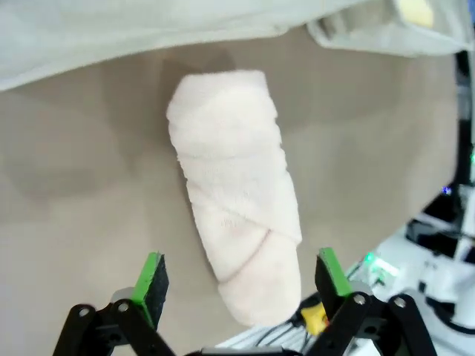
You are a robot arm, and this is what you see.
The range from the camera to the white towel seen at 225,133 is 17 cm.
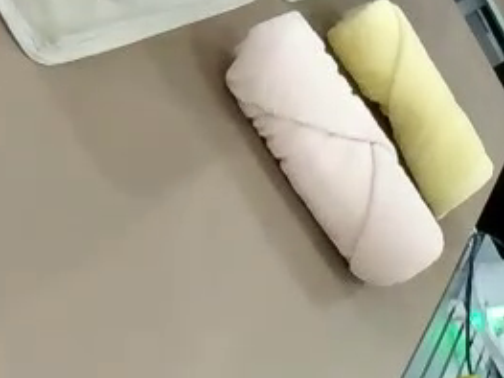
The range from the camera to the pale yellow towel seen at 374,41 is 63 cm.
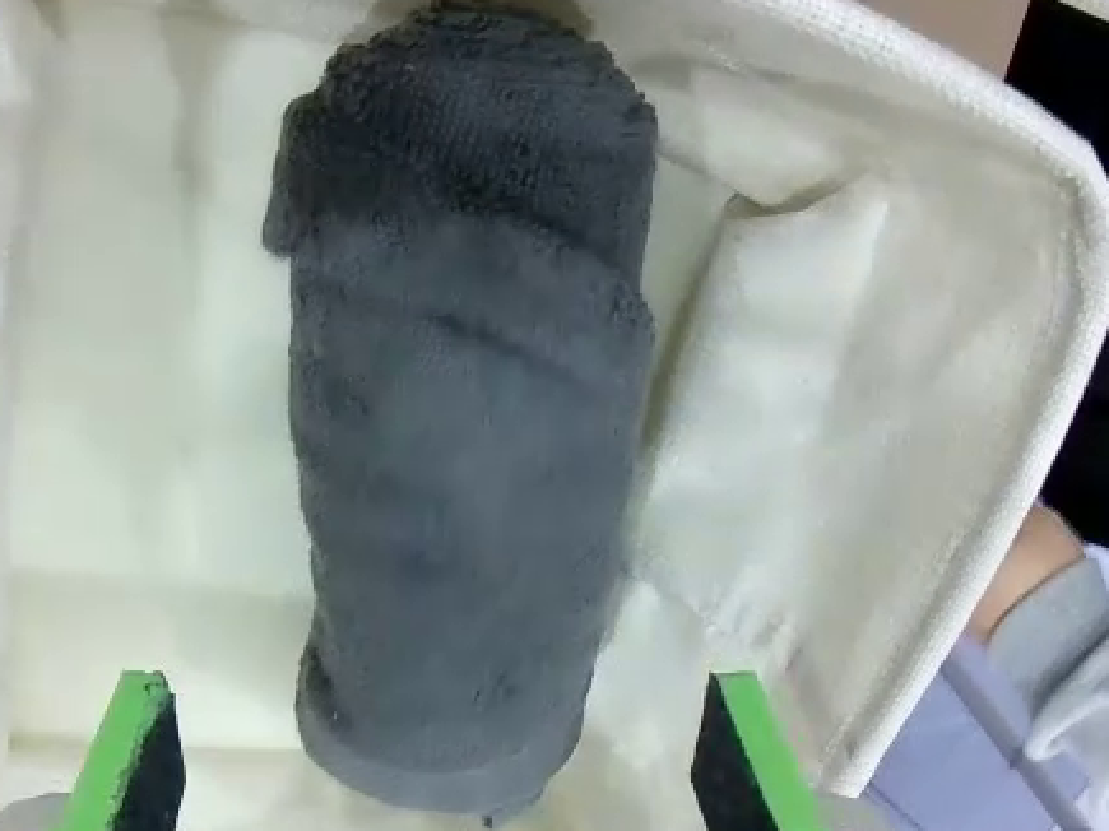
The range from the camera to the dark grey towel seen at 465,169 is 15 cm.
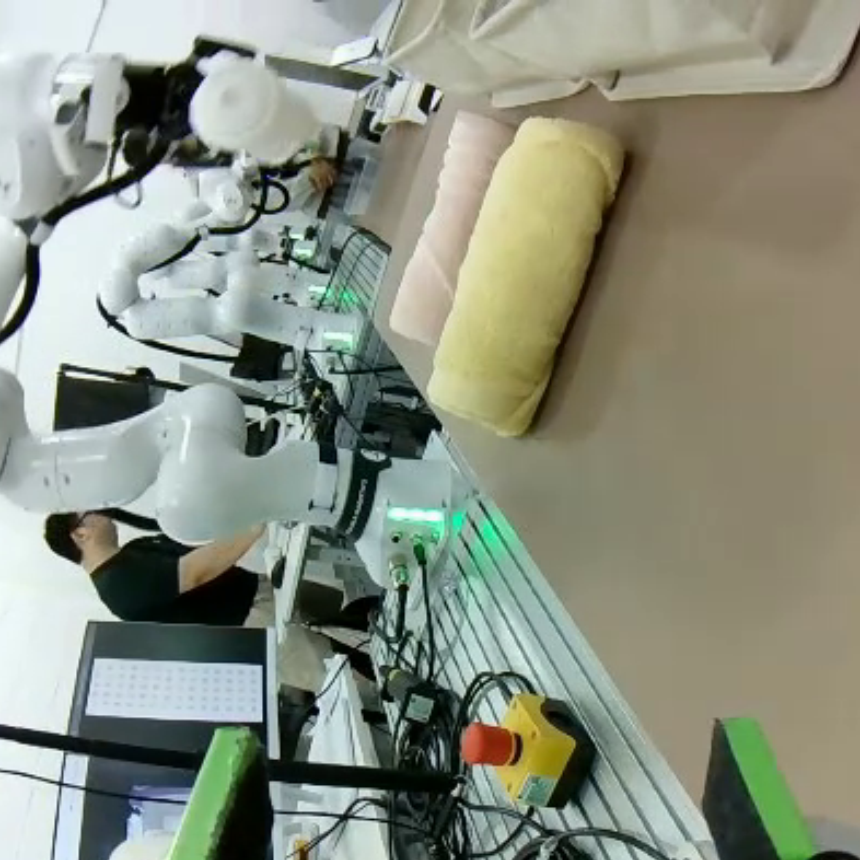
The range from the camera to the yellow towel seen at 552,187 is 47 cm.
